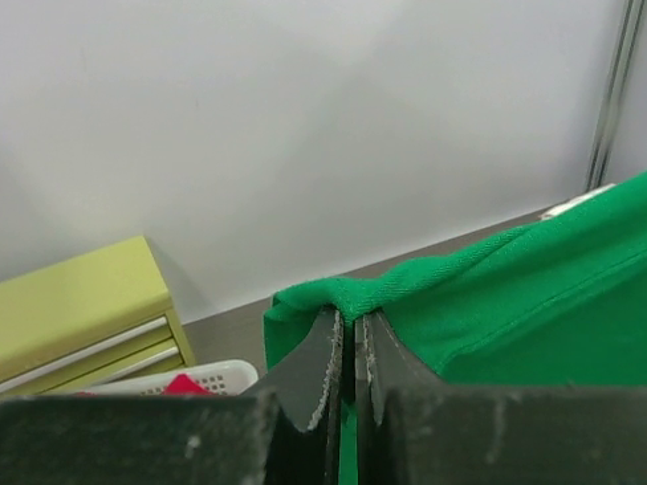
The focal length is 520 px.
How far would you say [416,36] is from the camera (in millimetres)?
827

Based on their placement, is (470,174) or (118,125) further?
(470,174)

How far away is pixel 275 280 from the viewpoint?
99.0 centimetres

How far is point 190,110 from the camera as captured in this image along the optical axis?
30.44 inches

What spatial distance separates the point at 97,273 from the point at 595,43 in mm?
964

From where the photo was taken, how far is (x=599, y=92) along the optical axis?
1020 mm

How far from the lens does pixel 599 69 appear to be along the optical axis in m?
0.988

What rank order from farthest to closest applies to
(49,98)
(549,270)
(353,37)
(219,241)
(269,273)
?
(269,273)
(219,241)
(353,37)
(49,98)
(549,270)

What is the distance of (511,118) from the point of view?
0.979 meters

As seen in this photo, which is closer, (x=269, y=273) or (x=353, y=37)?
(x=353, y=37)

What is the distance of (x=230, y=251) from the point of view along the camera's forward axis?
923 millimetres

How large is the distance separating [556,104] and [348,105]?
1.473 ft

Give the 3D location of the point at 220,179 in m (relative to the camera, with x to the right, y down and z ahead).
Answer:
(-0.163, -0.101, 0.847)

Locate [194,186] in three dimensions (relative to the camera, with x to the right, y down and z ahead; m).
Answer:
(-0.202, -0.089, 0.837)

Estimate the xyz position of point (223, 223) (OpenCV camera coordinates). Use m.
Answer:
(-0.166, -0.032, 0.890)

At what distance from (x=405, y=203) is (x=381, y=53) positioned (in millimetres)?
294

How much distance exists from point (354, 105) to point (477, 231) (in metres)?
0.414

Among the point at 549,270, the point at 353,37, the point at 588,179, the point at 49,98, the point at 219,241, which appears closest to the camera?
the point at 549,270

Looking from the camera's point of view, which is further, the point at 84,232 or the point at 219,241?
the point at 219,241

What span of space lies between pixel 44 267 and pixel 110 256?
114 millimetres

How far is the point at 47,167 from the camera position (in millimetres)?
750

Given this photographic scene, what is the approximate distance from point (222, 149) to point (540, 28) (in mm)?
597

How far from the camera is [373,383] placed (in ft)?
0.272
